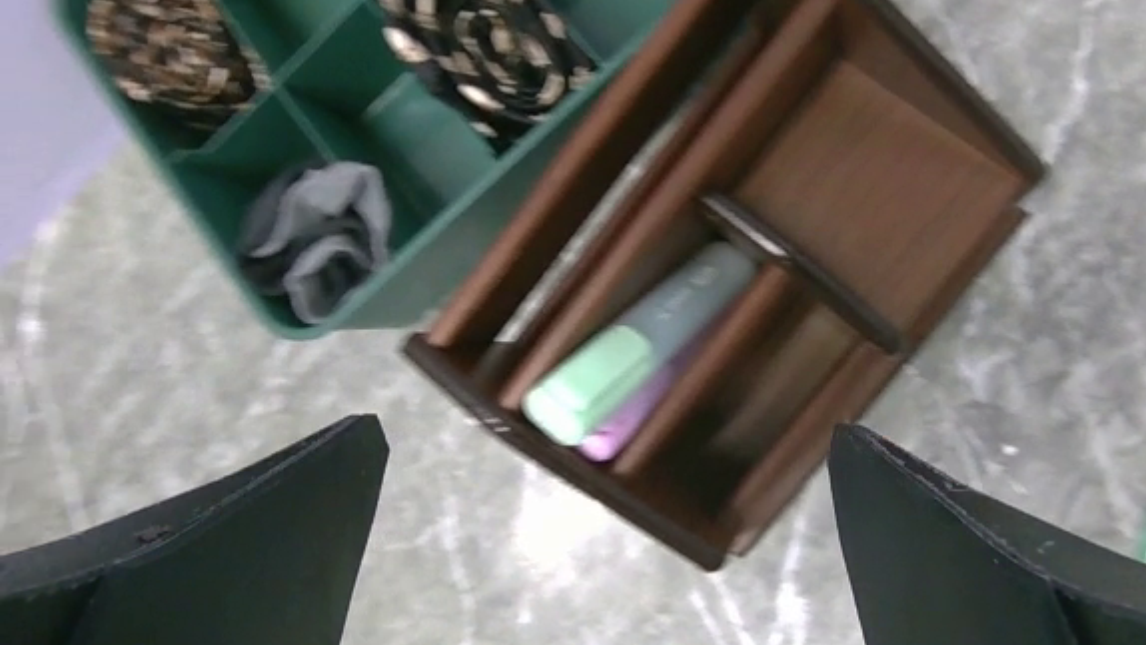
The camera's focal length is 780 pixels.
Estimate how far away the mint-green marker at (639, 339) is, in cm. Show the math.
True span ≈ 2.1 cm
Edge pixels: (620, 319), (662, 364)
Span in pixels = √((662 - 620)² + (364 - 319)²) = 62 px
Depth = focal length × true span / span in pixels = 780 × 2.1 / 62 = 26.4 cm
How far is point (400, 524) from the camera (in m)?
0.412
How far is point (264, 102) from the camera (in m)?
0.363
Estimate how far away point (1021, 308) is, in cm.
34.9
